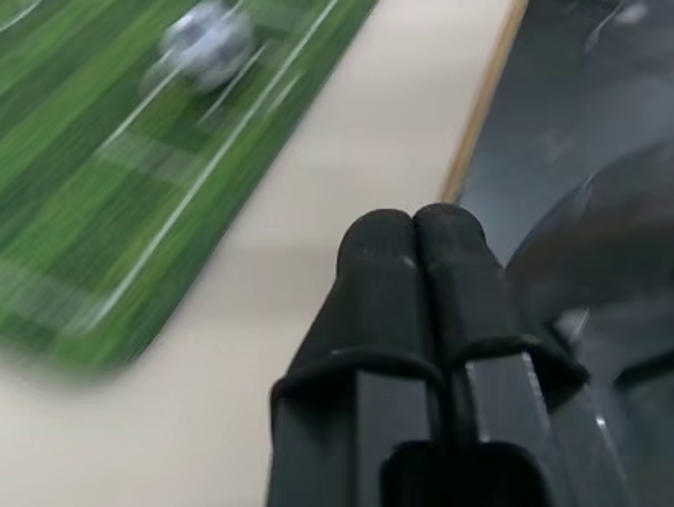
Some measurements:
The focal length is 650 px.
The spot at pixel [175, 466] or the spot at pixel [89, 60], farther from camera? Return JSON.
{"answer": "spot at pixel [89, 60]"}
How far does the spot at pixel [362, 116] lie from the point of view of this shot? (Unit: inches) Return JSON.
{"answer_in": 7.3}
Based on this photo, what's the distance between the spot at pixel [122, 321] and the spot at pixel [229, 300]? (Unit: inches) Return JSON.
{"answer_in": 0.9}
Along the viewing direction, how far away is the spot at pixel [429, 170]? (Unit: inches) Return JSON.
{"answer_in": 6.9}
Is it more than 10 inches from the camera to the spot at pixel [122, 321]? Return JSON.
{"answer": false}
Give me the depth of the spot at pixel [25, 68]. (Unit: inches) Return JSON.
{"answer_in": 7.7}
Does the spot at pixel [229, 300] sit beyond the 2 inches mark from the camera? Return JSON.
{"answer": true}
How much distance lies between the spot at pixel [362, 116] and the spot at pixel [429, 170], point to point? (Unit: inches) Return JSON.
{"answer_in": 1.1}
